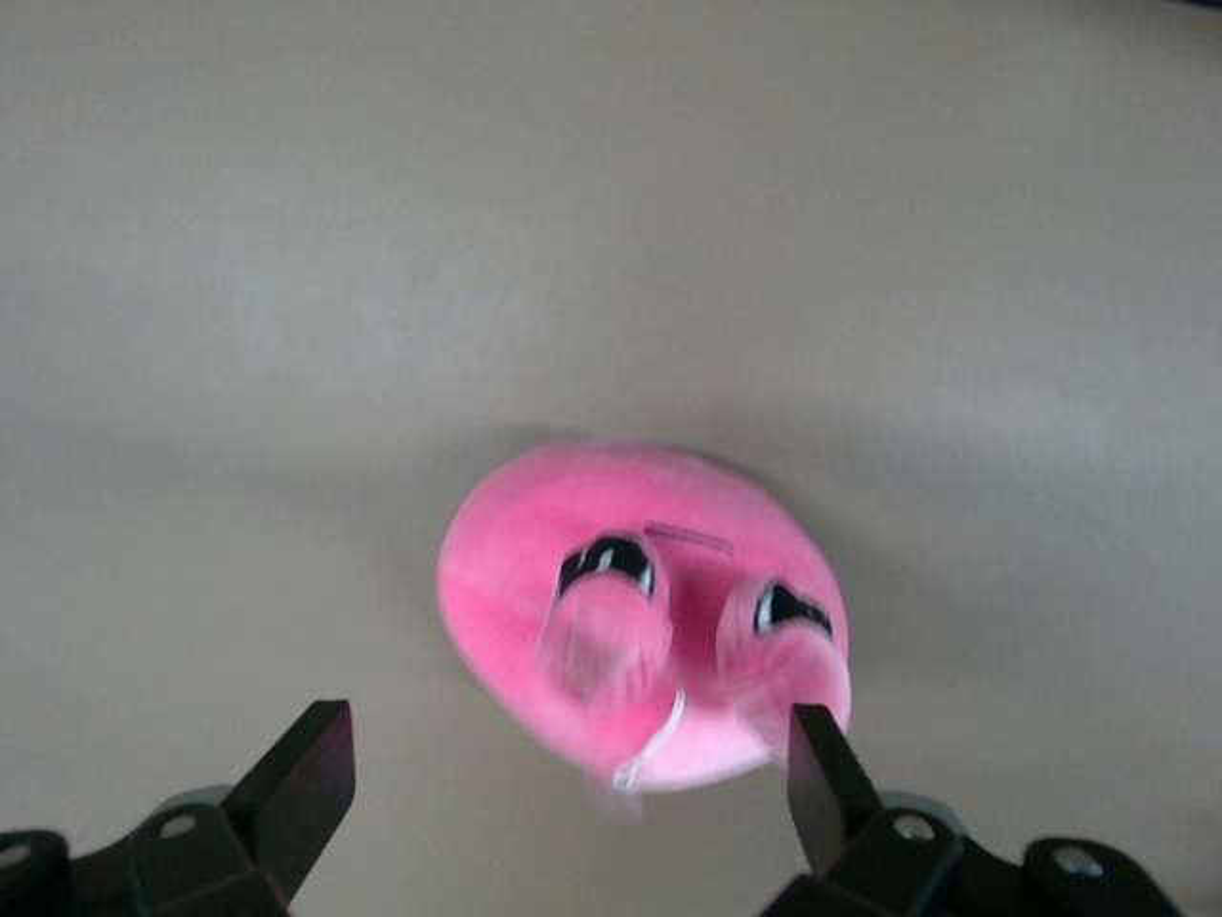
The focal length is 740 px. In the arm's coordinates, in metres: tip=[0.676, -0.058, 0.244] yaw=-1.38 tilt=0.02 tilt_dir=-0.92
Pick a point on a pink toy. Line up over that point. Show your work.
Pink toy: pixel (634, 597)
Spot straight below the gripper: (580, 657)
Error right in the picture ~ 0.017 m
Error up in the picture ~ 0.017 m
Picture right, in the arm's axes = (cos(yaw), sin(yaw)) = (cos(-1.38), sin(-1.38)) = (0.190, -0.982)
Picture up, in the arm's axes = (-sin(yaw), cos(yaw)) = (0.982, 0.190)
Move = error right * picture right + error up * picture up = 0.017 * (0.190, -0.982) + 0.017 * (0.982, 0.190) = (0.020, -0.013) m
Target = tip + move = (0.676, -0.058) + (0.020, -0.013) = (0.696, -0.071) m
Length of the move = sqrt(0.020**2 + (-0.013)**2) = 0.024 m
Lined up before moving (within 0.02 m)? 0.024 >= 0.02, so no
